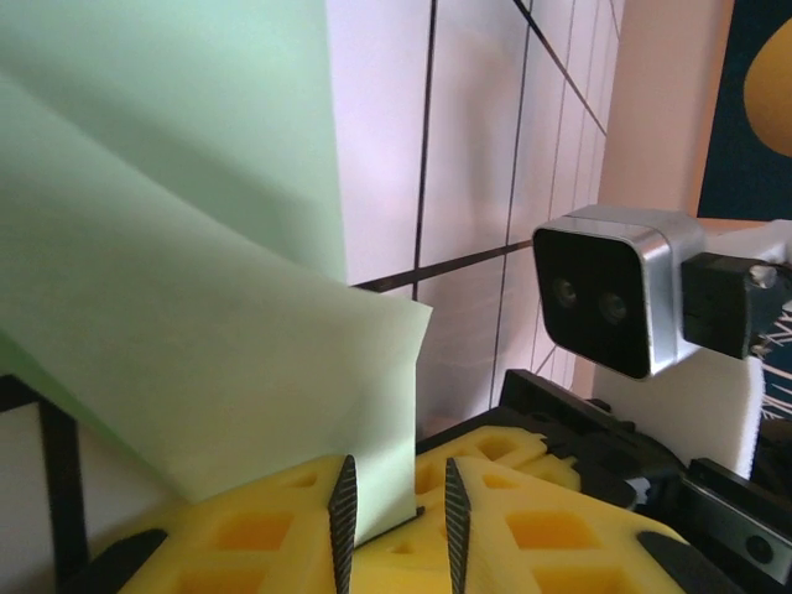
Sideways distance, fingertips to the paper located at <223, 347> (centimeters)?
2.7cm left.

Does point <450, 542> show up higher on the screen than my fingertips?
No.

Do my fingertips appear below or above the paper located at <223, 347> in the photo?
Below.

